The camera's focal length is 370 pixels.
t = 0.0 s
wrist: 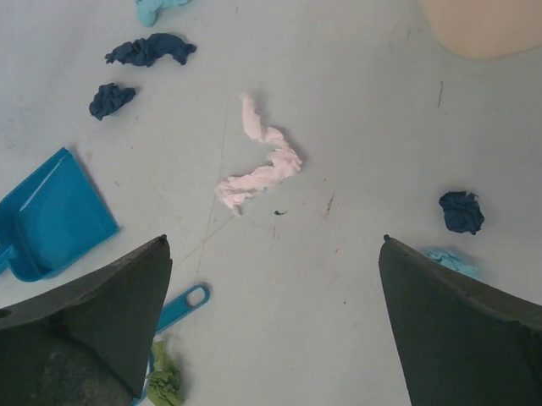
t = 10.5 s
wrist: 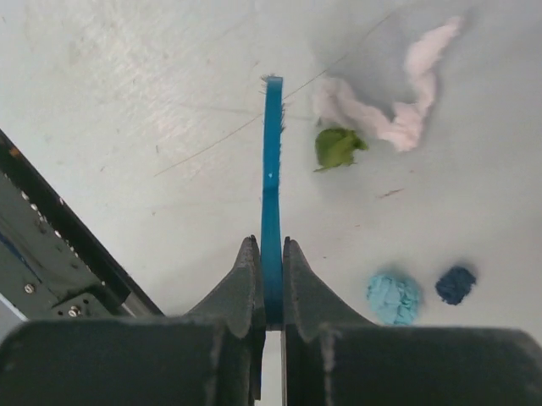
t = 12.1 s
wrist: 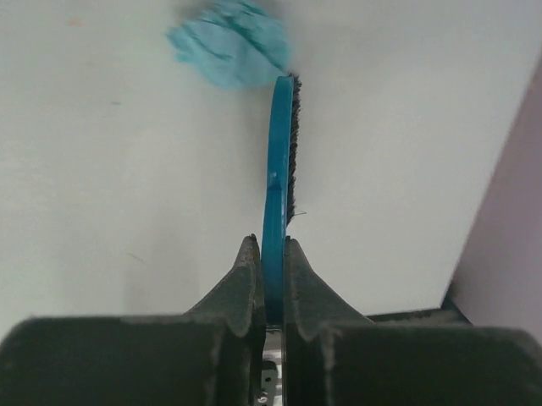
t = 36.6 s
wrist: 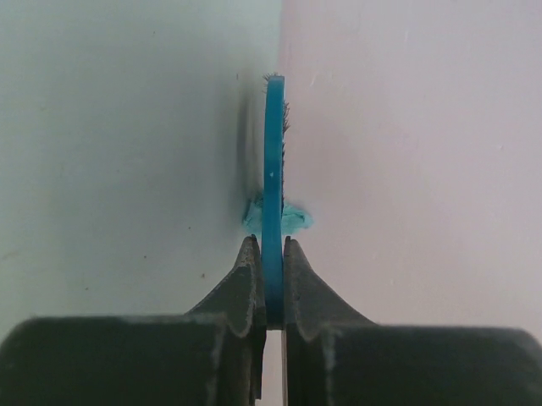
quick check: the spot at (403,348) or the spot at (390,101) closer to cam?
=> The spot at (403,348)
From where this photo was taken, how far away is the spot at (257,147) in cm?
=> 24.1 centimetres
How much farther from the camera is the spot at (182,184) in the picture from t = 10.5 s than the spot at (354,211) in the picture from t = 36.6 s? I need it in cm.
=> 5.2 centimetres
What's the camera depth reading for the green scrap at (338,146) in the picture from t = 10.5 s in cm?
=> 28.2 centimetres
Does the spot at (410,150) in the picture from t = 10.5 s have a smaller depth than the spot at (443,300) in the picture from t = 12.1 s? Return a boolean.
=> True
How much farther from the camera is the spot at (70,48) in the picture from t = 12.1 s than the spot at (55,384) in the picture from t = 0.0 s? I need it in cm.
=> 12.2 centimetres
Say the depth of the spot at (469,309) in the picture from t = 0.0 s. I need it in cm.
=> 7.9 centimetres
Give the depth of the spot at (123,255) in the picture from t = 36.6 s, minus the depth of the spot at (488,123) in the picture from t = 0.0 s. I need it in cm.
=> -15.4 centimetres
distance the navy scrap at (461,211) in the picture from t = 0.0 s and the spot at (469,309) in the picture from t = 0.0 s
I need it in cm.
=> 23.0 centimetres
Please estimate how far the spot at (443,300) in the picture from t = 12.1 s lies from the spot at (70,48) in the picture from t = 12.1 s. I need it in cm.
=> 40.3 centimetres
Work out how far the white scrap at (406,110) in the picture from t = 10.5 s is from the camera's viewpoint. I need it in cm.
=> 27.1 centimetres
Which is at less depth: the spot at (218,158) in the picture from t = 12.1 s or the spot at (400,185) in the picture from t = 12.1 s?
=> The spot at (218,158) in the picture from t = 12.1 s
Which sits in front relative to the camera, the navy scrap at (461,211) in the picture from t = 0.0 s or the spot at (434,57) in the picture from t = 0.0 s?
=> The navy scrap at (461,211) in the picture from t = 0.0 s
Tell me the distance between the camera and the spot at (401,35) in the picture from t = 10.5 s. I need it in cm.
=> 25.0 centimetres
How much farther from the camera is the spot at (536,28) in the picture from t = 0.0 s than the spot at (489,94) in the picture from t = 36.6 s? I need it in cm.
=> 8.5 centimetres
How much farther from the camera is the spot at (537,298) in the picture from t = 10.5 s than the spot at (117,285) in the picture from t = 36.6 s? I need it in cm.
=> 18.0 centimetres
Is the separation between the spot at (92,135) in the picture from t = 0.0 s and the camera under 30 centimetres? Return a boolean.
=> False
